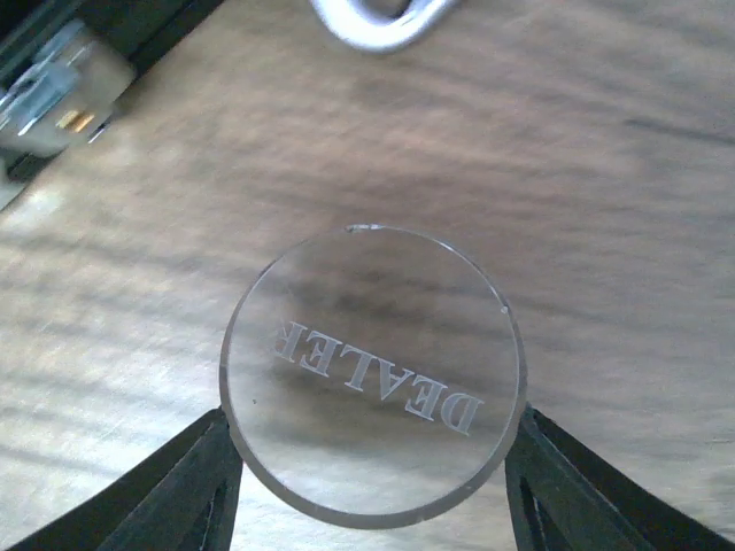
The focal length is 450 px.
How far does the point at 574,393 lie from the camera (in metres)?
0.12

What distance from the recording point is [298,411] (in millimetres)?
90

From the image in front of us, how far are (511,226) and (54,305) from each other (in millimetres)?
123

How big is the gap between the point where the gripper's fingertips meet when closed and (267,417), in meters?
0.02

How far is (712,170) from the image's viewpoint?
0.389 ft

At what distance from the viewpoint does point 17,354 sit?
4.66 inches

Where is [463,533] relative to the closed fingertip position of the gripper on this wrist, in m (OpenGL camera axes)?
(0.026, -0.037, -0.029)

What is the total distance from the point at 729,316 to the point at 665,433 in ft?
0.12

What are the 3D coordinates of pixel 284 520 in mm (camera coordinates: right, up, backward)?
(-22, -68, -123)

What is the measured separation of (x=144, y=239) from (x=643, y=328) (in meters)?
0.14

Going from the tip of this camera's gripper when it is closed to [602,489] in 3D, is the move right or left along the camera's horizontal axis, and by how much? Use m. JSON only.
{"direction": "right", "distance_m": 0.029}

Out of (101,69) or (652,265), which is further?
(652,265)

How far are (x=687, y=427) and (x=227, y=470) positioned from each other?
12.2 centimetres

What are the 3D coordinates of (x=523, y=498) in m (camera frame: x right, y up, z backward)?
(0.022, -0.032, -0.063)

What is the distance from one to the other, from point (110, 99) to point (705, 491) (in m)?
0.18

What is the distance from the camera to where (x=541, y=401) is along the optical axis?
0.12 meters

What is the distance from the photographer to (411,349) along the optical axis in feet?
0.31

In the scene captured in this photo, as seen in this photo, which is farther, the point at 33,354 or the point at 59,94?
the point at 33,354

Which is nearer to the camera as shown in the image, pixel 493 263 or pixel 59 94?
pixel 59 94

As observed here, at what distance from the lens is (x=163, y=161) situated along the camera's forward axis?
116 millimetres

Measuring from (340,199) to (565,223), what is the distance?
0.06m

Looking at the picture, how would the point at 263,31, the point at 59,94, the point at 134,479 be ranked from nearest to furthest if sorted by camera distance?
the point at 134,479 < the point at 59,94 < the point at 263,31

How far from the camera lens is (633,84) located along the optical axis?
11.7cm

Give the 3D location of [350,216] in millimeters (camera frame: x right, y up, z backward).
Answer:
(-4, 16, -118)

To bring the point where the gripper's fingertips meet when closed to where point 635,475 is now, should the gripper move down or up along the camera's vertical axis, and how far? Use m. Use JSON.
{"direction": "down", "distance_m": 0.022}

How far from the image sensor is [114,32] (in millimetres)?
94

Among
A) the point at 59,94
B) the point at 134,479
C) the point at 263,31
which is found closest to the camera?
the point at 134,479
